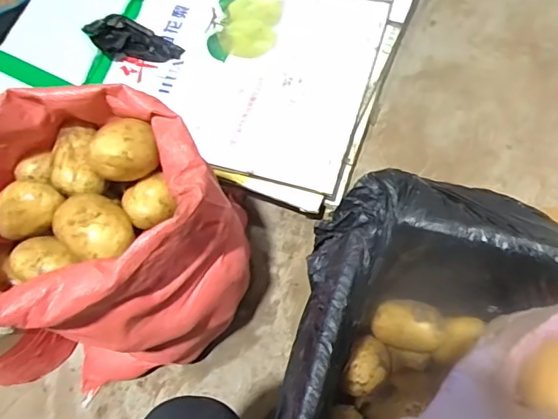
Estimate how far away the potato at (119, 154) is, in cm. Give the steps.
Endpoints: (88, 150), (157, 150)
Actual size ≈ 8.1 cm
Apparent size = 157 − 88 = 69 px
Focal length ≈ 500 px
Depth = focal length × actual size / apparent size = 500 × 8.1 / 69 = 58.7 cm
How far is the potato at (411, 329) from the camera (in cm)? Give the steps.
Endpoints: (370, 326), (443, 326)
Actual size ≈ 9.6 cm
Apparent size = 443 − 370 = 73 px
Depth = focal length × actual size / apparent size = 500 × 9.6 / 73 = 65.8 cm
